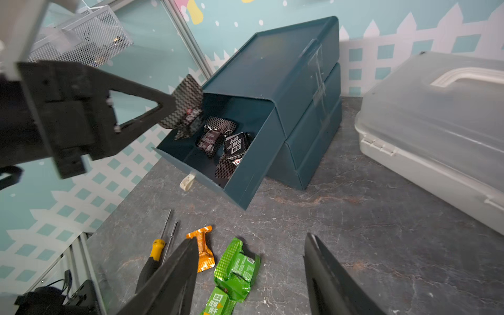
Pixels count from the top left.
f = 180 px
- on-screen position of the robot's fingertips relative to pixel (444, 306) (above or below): Above.
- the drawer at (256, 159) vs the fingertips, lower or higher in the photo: Higher.
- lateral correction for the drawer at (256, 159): 0.9 cm right.
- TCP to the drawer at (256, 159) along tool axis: 13.1 cm.
